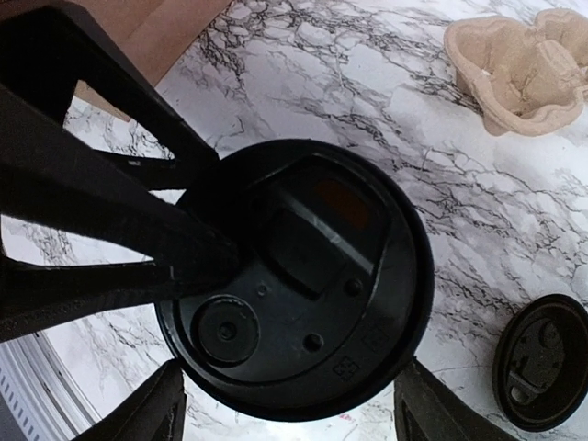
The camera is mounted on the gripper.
* **sensor-to-round black plastic lid located at x=539, y=377 distance:** 15 centimeters
* **left-right and up-down from the gripper axis to the round black plastic lid located at x=539, y=377:** 17 centimeters right, 7 centimeters down
